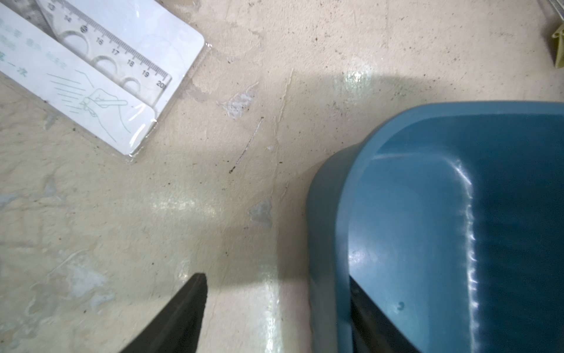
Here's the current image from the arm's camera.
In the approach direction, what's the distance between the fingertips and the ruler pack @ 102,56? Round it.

Looks like 6 cm.

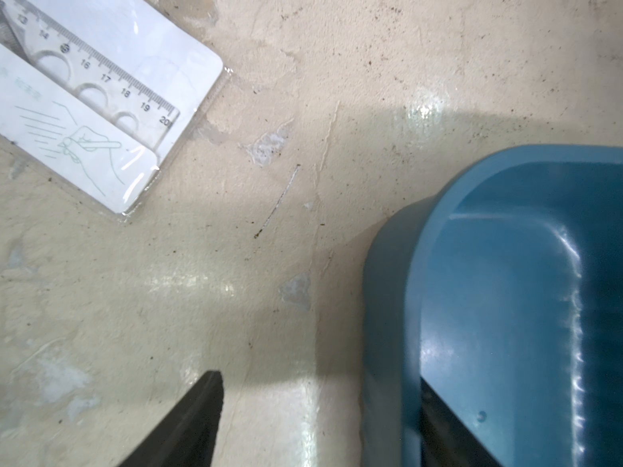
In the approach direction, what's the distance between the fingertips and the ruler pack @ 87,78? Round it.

Looks like 6 cm.

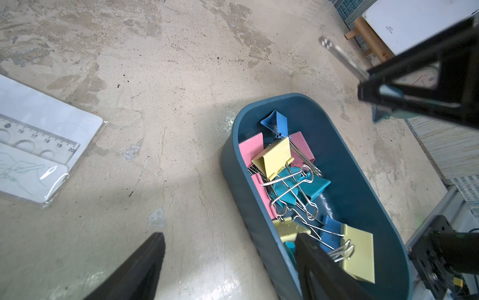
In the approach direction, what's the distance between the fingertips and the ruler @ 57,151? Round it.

Looks like 6 cm.

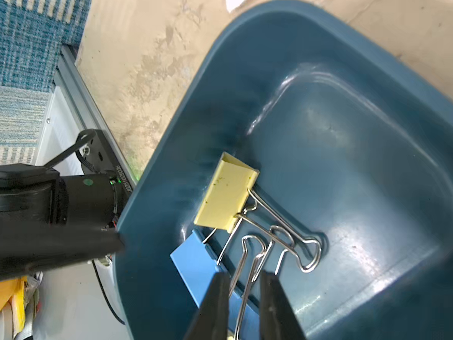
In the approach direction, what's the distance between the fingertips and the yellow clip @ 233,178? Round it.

Looks like 10 cm.

